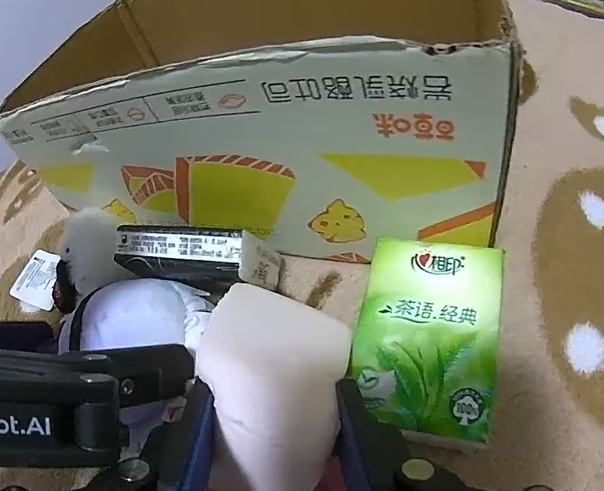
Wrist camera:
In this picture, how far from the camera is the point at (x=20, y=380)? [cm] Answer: 6.5 cm
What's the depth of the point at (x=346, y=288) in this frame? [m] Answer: 0.187 m
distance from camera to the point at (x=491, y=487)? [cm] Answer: 11.8 cm
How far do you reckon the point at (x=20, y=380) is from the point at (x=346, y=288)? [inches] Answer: 5.6 in
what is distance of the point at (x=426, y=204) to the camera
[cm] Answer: 14.7 cm
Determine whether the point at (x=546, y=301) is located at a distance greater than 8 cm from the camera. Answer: Yes
